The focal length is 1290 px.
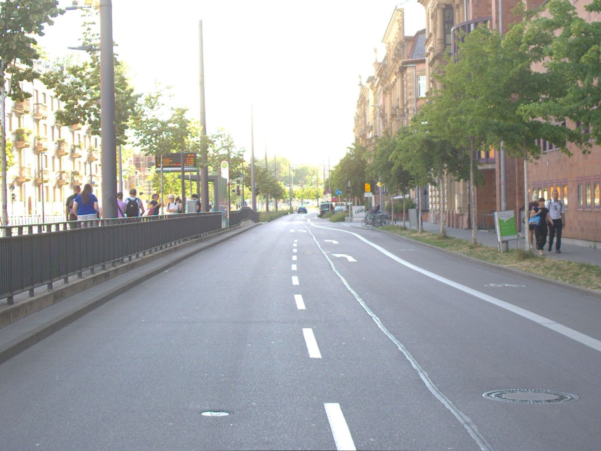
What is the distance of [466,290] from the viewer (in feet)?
76.9

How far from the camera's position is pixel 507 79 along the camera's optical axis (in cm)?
3370

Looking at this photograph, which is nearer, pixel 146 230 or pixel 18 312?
pixel 18 312

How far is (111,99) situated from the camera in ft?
101

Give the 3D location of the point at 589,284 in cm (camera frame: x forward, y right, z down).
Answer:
(2397, 538, 109)

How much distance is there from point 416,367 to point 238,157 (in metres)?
62.8

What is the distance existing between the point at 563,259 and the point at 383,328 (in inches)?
653

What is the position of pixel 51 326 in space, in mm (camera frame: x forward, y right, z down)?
(15203, -2936, 1180)

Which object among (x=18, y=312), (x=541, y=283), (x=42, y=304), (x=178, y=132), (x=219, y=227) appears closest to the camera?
(x=18, y=312)

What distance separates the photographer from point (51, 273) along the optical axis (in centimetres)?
1787

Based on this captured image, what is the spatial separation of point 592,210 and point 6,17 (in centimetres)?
2427

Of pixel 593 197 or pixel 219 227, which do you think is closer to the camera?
pixel 593 197

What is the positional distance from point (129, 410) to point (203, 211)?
128 feet

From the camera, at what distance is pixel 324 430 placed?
29.5ft

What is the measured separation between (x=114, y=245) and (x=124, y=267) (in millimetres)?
1485

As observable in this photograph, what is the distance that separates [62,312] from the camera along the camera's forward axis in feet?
56.1

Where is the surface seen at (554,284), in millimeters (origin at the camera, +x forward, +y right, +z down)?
(25851, 5113, 1174)

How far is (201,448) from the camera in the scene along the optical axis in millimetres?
8237

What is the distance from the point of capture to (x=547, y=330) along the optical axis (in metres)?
16.2

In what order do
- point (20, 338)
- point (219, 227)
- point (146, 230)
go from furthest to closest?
point (219, 227)
point (146, 230)
point (20, 338)

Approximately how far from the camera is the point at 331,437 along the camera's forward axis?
8694 mm

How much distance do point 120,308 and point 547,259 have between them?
1614 cm

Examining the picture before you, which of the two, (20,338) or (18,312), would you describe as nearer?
(20,338)
